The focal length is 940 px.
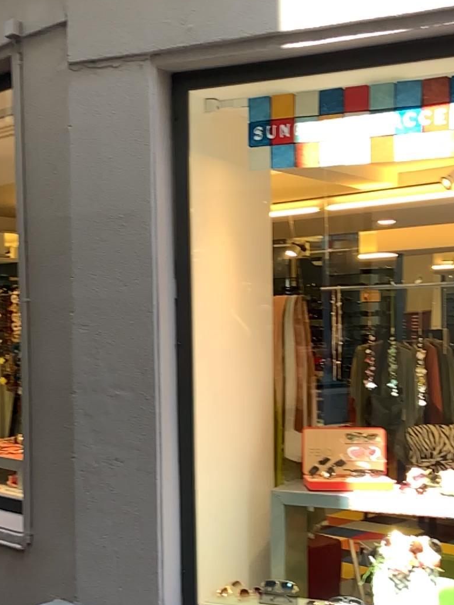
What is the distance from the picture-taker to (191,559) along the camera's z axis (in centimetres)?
381

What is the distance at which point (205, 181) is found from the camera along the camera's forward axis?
3.92 m

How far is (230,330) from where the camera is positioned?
4160mm

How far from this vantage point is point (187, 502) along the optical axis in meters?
3.78

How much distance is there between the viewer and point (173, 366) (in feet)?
12.2

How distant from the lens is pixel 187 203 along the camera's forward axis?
12.4 ft

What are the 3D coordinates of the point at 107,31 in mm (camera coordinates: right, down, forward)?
(-470, -1066, 3731)

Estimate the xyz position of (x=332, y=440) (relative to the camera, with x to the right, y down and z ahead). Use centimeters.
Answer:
(49, 64, 433)

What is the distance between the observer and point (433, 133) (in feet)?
11.2

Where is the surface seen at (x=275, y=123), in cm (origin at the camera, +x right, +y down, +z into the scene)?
(18, -68, 364)

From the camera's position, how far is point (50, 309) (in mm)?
3839

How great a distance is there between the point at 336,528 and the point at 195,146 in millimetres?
1923

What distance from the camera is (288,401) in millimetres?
4499
